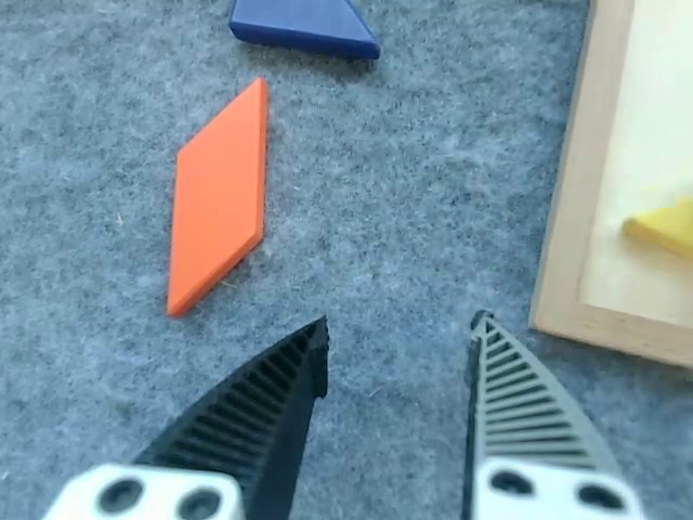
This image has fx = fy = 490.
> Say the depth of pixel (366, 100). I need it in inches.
6 in from the camera.
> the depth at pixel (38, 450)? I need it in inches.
Approximately 6 in.
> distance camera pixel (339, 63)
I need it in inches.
That's 6 in.
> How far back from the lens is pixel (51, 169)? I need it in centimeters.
It's about 16 cm away.
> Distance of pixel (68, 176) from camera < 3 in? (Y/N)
N.
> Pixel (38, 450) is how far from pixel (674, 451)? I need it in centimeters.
Roughly 17 cm.
